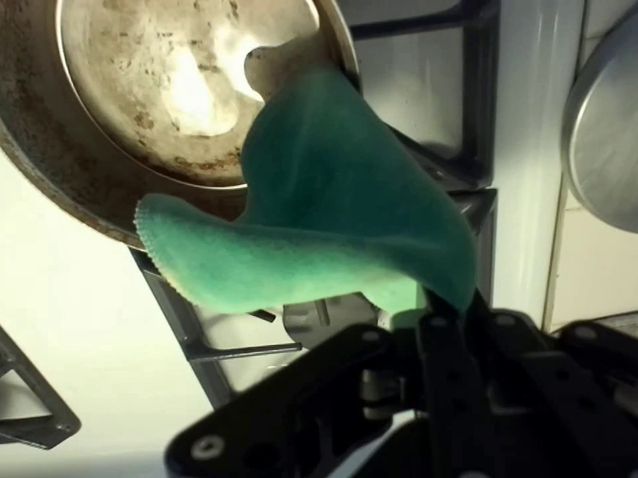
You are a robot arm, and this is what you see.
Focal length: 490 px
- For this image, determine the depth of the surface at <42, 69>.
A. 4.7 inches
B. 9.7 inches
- B.
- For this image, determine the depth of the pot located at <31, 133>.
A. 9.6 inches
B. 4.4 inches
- A.
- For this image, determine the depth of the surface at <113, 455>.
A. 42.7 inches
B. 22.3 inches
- B.
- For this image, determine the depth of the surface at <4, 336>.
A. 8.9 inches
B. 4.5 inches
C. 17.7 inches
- C.
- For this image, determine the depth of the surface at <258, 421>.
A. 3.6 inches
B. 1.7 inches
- A.
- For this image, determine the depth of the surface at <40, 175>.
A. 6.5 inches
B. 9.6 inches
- B.
